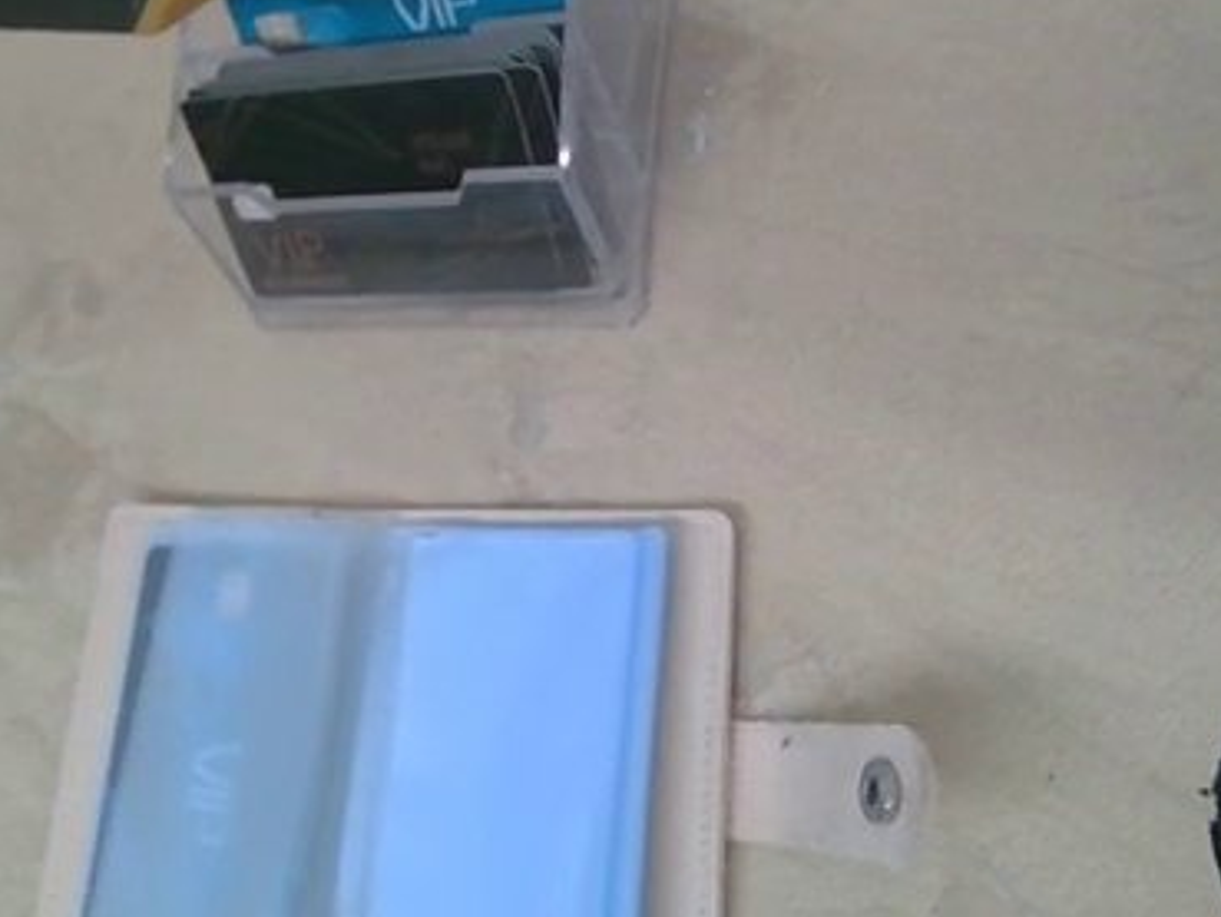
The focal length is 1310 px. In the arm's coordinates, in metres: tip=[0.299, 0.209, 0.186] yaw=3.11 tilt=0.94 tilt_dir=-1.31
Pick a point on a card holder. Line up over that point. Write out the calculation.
Card holder: at (507, 763)
Going straight down, the gripper lands at: (887, 804)
Offset right in the picture ≈ -0.080 m
Offset up in the picture ≈ 0.009 m
Picture right, in the arm's axes = (cos(yaw), sin(yaw)) = (cos(3.11), sin(3.11)) = (-1.000, 0.032)
Picture up, in the arm's axes = (-sin(yaw), cos(yaw)) = (-0.032, -1.000)
Move = offset right · picture right + offset up · picture up = -0.080 · (-1.000, 0.032) + 0.009 · (-0.032, -1.000) = (0.080, -0.012) m
Target = tip + move = (0.299, 0.209) + (0.080, -0.012) = (0.379, 0.197) m
Length of the move = √(0.080² + (-0.012)²) = 0.081 m
Lined up before the move (within 0.02 m)? 0.081 ≥ 0.02, so no
